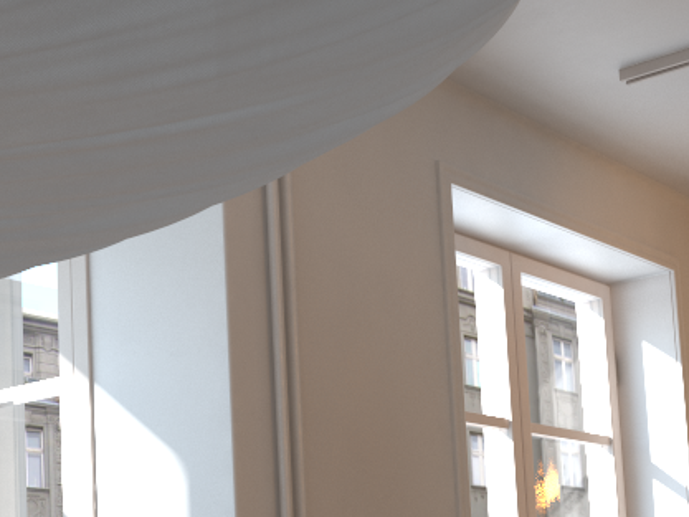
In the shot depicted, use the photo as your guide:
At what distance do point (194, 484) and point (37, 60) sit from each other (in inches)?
108

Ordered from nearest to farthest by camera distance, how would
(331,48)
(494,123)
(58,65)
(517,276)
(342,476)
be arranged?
(58,65) < (331,48) < (342,476) < (494,123) < (517,276)

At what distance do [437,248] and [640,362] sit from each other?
151cm

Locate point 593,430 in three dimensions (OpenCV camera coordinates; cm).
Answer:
(447, 307, 2607)

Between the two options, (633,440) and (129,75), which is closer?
(129,75)

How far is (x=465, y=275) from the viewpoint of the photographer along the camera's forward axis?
53506 mm

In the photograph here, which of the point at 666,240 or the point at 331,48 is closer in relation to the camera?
the point at 331,48

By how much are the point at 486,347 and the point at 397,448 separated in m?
23.8

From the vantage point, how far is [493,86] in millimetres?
4311

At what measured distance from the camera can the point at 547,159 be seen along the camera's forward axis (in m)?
4.68

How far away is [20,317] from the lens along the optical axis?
51.9 meters

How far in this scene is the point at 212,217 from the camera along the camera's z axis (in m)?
3.40

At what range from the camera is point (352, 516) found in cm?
353

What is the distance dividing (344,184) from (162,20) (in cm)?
317

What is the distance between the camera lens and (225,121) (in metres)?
0.75

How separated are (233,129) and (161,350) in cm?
270

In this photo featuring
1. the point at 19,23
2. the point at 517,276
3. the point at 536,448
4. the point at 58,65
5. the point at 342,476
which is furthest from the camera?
the point at 536,448

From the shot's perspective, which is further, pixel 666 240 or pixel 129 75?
pixel 666 240

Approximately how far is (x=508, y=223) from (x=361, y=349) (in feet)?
3.47

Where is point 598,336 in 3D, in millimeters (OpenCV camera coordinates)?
(2659, 815, 15336)

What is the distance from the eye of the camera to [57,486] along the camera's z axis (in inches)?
2198

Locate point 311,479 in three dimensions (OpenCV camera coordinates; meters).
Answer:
(-0.08, 0.52, 3.43)

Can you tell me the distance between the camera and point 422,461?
3808 millimetres
